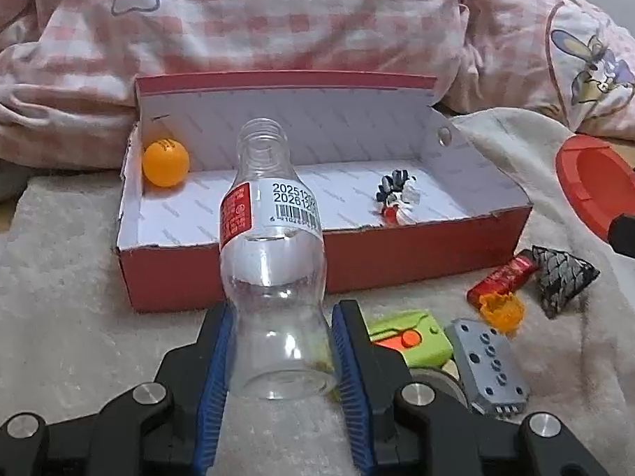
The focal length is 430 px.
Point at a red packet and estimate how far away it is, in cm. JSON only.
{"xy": [502, 278], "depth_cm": 26.5}
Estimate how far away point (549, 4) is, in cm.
49.8
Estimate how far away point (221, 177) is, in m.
0.373
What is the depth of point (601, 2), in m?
1.584
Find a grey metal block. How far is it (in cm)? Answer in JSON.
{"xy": [489, 365], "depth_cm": 20.3}
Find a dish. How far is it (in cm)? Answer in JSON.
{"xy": [599, 187], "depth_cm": 19.1}
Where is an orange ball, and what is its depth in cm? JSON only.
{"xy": [165, 164], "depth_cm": 33.6}
